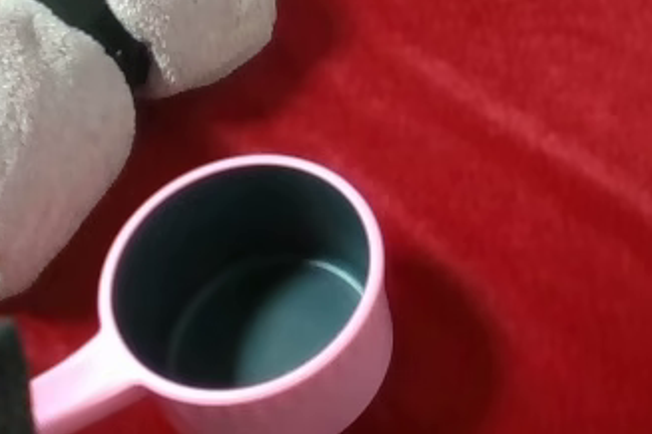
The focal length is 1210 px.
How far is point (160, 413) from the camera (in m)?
0.393
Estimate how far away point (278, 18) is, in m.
0.507
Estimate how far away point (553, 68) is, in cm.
47.9
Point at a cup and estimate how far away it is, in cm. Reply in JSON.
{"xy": [242, 297], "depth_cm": 41.9}
